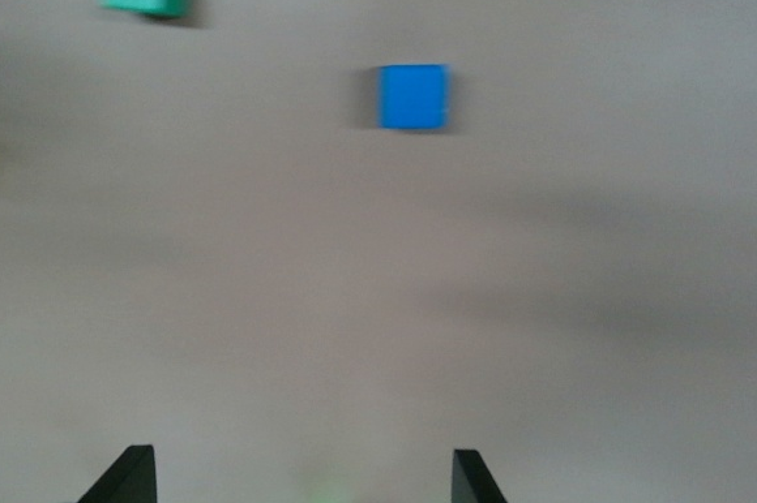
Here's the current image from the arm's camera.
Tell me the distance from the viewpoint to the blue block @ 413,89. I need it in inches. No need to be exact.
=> 16 in or so.
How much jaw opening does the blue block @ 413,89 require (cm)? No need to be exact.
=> Looks like 5 cm.
